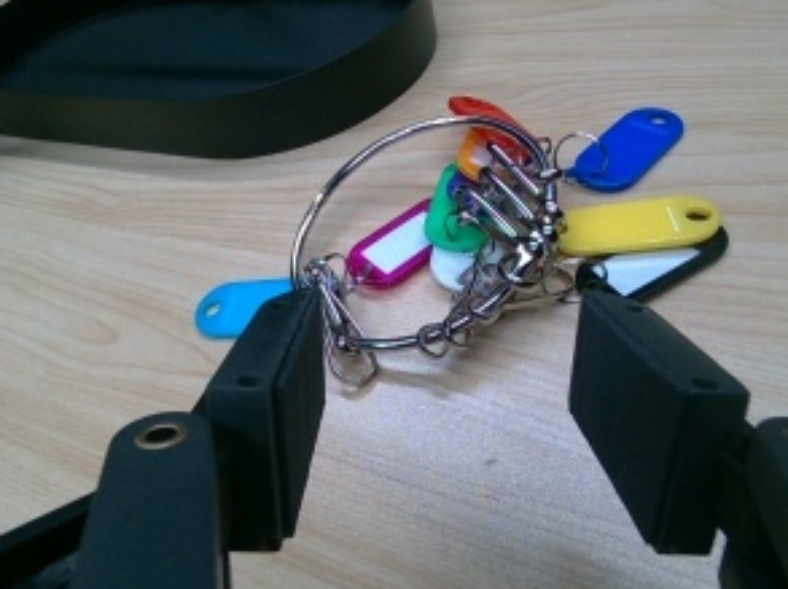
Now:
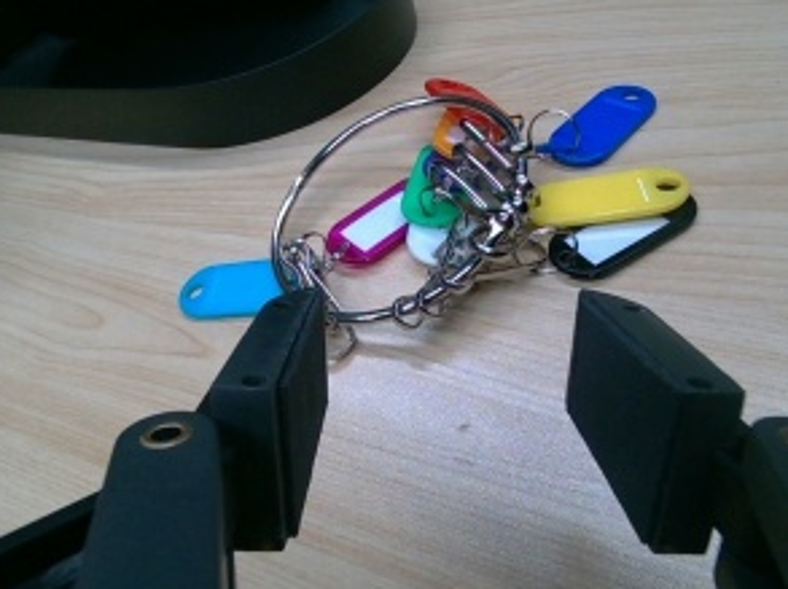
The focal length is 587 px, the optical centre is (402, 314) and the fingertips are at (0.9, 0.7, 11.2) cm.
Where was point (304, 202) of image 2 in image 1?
[323, 219]
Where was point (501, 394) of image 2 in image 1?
[528, 428]
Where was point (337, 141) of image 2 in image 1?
[359, 158]
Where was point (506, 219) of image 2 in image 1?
[536, 248]
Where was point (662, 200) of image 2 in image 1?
[693, 230]
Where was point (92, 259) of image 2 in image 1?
[106, 271]
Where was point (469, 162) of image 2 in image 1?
[496, 186]
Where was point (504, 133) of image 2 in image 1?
[531, 156]
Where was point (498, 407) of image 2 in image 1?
[525, 442]
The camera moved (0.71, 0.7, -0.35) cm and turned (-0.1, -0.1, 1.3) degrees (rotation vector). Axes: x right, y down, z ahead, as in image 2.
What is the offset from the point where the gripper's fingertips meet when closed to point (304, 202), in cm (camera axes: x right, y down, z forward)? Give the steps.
Match in image 1: (323, 219)
Lens distortion: small
With the camera's turn undone = (323, 219) rotated by (0.1, 0.1, -1.3) degrees = (322, 220)
Parallax in x = 322 - 304 = 18 px
Pixels from centre = 322 - 402 = -80 px
Depth = (focal length × move right - pixels from centre × move ahead) / parallax = (587 × 0.71 - (-80) × (-0.35)) / 18 = (416.77 - 28) / 18 = 388.77 / 18 = 21.6 cm
Right of the camera = (x - centre x) × depth / focal length = (304 - 402) × 21.6 / 587 = -3.6 cm
Down from the camera = (y - centre y) × depth / focal length = (202 - 314) × 21.6 / 587 = -4.1 cm
Offset = (right, down, depth) - fingertips = (-3.6, -4.1, 21.6) - (0.9, 0.7, 11.2) = (-4.5, -4.8, 10.4) cm
Would closing now pinch that exact spot? no
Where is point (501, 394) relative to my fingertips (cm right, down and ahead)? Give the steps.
Match in image 1: (528, 428)
Lens distortion: small
With the camera's turn undone = (528, 428) rotated by (0.1, 0.1, -1.3) degrees = (532, 424)
Parallax in x = 532 - 501 = 31 px
Pixels from centre = 532 - 402 = 130 px
Depth = (focal length × move right - pixels from centre × move ahead) / parallax = (587 × 0.71 - 130 × (-0.35)) / 31 = (416.77 - (-45.5)) / 31 = 462.27 / 31 = 14.9 cm
Right of the camera = (x - centre x) × depth / focal length = (501 - 402) × 14.9 / 587 = 2.5 cm
Down from the camera = (y - centre y) × depth / focal length = (394 - 314) × 14.9 / 587 = 2.0 cm
Offset = (right, down, depth) - fingertips = (2.5, 2.0, 14.9) - (0.9, 0.7, 11.2) = (1.6, 1.3, 3.7) cm
Would closing now pinch that exact spot? no
